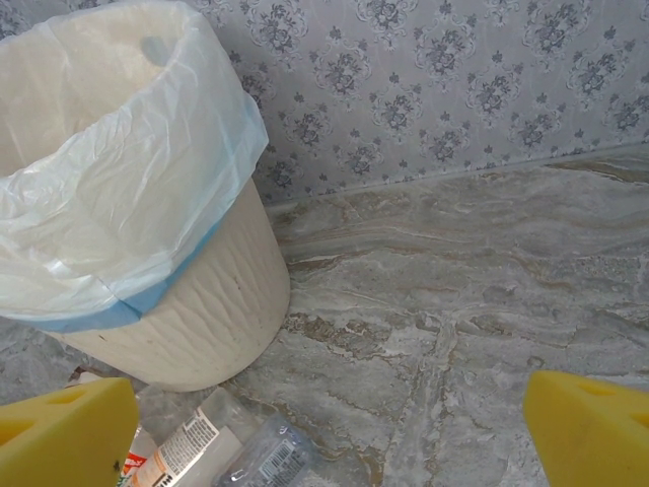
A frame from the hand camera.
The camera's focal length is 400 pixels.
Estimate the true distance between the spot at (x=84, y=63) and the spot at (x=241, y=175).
23.9 cm.
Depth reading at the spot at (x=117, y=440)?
8.6 cm.
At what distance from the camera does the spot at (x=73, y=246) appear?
21.8 cm.
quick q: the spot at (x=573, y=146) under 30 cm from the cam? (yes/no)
No.
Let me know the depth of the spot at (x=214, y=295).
33.0 cm.
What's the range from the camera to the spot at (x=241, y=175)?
27.0 cm.
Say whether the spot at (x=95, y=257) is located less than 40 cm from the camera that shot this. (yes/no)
Yes.
